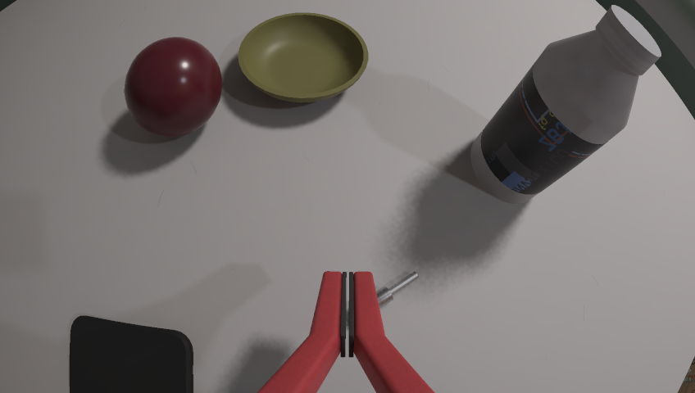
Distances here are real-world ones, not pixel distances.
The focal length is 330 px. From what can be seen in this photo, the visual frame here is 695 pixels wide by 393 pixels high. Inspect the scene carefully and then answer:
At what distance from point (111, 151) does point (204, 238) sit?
9.0 cm

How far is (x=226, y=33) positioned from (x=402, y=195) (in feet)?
0.582

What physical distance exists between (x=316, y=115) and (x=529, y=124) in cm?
12.1

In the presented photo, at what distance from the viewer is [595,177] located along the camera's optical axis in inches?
8.39

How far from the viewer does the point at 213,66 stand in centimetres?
15.5

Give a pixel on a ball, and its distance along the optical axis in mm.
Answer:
(173, 87), 138 mm

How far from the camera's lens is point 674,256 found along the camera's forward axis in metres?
0.197

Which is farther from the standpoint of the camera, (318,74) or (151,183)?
(318,74)

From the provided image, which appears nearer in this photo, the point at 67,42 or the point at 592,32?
the point at 592,32

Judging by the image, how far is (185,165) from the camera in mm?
174

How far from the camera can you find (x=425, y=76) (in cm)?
22.4

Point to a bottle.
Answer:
(564, 108)

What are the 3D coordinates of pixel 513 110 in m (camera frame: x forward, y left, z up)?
(0.151, -0.084, 0.044)

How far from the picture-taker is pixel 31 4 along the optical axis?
8.99 inches

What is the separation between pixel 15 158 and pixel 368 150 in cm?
26.1

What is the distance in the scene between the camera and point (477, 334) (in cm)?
15.7

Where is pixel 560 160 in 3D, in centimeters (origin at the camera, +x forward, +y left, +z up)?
(14.2, -10.5, 1.8)

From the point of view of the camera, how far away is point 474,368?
0.150m

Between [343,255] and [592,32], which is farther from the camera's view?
[343,255]

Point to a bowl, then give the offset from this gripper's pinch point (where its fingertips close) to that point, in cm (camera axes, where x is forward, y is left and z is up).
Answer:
(302, 56), offset (9.7, 3.0, 12.5)
